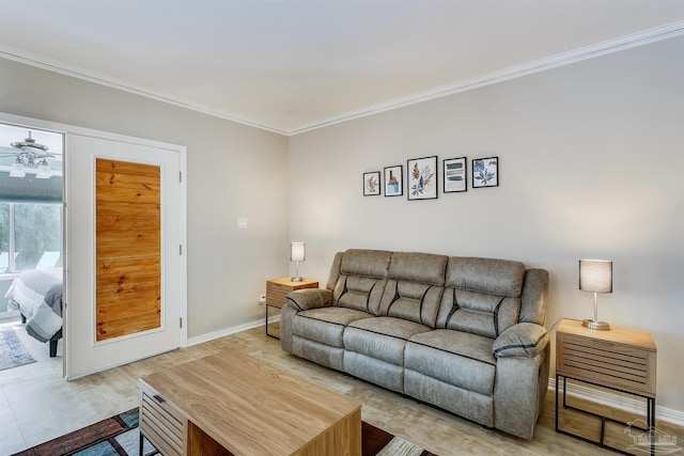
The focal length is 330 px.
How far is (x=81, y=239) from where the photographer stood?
2.88m

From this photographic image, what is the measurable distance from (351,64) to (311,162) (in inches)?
70.4

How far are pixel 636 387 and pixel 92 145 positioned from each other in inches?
171

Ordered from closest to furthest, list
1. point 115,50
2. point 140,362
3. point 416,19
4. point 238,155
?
point 416,19, point 115,50, point 140,362, point 238,155

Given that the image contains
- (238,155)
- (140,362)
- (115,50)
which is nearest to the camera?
(115,50)

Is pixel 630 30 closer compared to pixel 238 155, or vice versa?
pixel 630 30

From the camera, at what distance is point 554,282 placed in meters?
2.70

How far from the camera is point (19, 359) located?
3.24m

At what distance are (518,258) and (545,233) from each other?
0.30 meters

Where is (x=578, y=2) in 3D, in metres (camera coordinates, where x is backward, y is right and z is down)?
(-2.02, 1.43, -1.37)

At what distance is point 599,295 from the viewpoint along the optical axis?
2.51m

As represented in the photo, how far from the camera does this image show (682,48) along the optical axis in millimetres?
2238

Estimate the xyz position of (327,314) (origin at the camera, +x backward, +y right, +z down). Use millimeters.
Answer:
(-3135, -136, 814)

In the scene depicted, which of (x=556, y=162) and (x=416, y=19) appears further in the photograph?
(x=556, y=162)

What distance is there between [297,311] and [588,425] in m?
2.39

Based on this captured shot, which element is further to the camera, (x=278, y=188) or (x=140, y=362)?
(x=278, y=188)

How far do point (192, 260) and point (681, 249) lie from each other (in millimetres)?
4191

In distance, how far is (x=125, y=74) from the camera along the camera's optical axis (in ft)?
9.73

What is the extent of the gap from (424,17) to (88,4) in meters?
2.09

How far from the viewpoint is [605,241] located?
2482 millimetres

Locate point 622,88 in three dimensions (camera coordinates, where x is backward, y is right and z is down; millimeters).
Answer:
(-2430, 2045, -1021)

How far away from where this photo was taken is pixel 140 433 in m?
1.87

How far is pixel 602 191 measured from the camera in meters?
2.50
